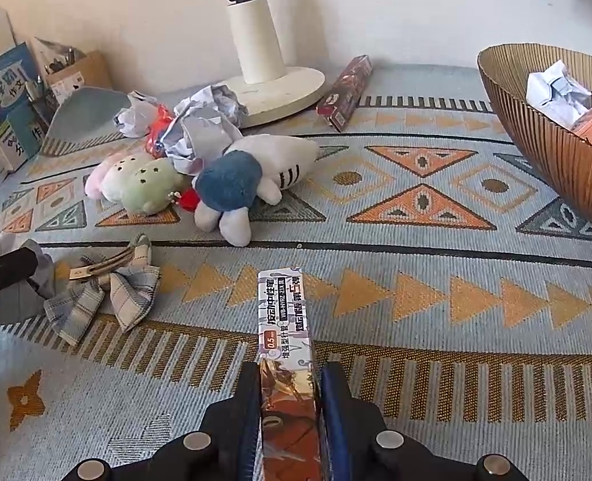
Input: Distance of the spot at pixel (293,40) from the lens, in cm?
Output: Roughly 39.7cm from the viewpoint.
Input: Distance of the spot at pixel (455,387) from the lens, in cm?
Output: Roughly 11.8cm from the viewpoint.
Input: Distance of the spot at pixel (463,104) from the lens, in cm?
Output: Roughly 29.6cm from the viewpoint.
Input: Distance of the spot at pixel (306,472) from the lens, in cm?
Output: Roughly 8.4cm from the viewpoint.
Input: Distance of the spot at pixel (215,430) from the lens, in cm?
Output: Roughly 7.9cm from the viewpoint.
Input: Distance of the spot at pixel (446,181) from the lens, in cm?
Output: Roughly 21.3cm from the viewpoint.
